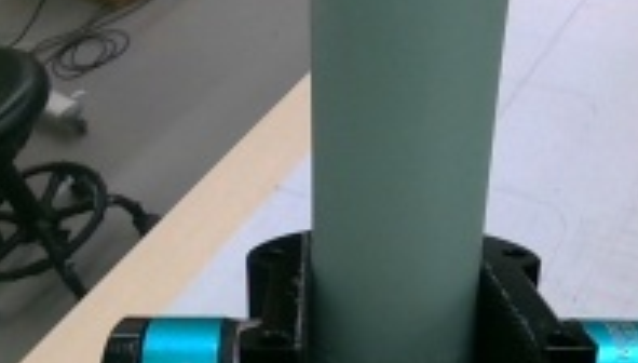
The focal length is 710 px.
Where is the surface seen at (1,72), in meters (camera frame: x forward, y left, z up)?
(1.229, 0.544, 0.184)

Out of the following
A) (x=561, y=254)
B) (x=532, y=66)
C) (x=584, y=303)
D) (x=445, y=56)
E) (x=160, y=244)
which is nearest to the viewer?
(x=445, y=56)

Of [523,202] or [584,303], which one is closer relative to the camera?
[584,303]

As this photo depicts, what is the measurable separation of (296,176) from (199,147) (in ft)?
3.699

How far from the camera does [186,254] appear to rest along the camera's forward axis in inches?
21.77

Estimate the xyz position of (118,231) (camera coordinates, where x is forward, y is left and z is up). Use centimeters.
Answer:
(153.0, 43.7, -11.1)

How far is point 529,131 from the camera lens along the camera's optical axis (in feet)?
1.930

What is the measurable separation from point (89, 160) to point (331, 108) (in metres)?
1.734

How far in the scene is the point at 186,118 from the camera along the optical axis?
178.4cm

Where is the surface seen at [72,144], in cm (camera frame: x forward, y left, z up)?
(178.5, 61.8, 9.0)

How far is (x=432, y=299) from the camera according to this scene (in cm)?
8.9

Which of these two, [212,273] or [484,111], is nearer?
[484,111]

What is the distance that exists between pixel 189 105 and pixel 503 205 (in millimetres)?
1389

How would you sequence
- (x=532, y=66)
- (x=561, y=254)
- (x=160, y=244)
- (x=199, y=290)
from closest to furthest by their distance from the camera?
(x=561, y=254) < (x=199, y=290) < (x=160, y=244) < (x=532, y=66)

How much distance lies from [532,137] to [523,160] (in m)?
0.028

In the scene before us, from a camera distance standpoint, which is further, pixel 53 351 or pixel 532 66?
pixel 532 66

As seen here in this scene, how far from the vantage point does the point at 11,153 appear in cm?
121.5

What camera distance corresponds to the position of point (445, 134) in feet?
0.273

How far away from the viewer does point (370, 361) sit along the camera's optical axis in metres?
0.092

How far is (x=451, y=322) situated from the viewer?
0.300ft

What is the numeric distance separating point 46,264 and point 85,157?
1.519 feet

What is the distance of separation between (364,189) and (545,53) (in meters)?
0.621

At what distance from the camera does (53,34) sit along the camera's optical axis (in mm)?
2228
